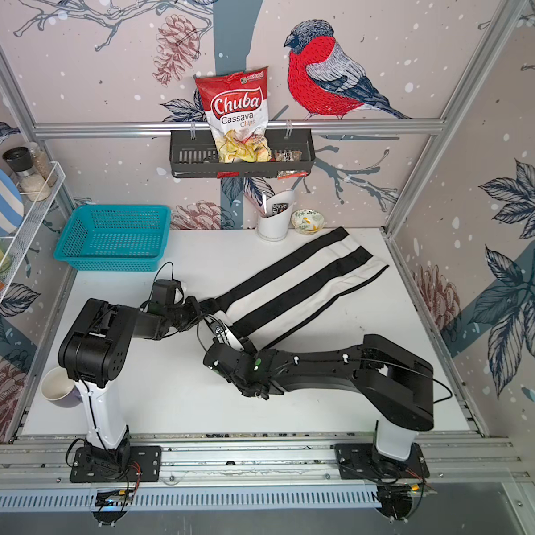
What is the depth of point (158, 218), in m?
1.204
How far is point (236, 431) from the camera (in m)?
0.802
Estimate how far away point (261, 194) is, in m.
1.179
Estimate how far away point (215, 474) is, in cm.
73.9
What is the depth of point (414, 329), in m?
0.988
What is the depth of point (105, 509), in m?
0.698
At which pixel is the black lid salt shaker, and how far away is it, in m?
(20, 159), 0.794 m
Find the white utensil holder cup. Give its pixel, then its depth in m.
(273, 226), 1.159 m
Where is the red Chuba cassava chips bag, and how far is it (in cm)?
(236, 102), 80.7 cm
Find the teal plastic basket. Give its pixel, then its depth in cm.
(92, 238), 123.0 cm
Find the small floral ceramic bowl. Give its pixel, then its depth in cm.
(304, 220), 126.0 cm
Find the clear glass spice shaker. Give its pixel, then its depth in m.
(41, 161), 0.865 m
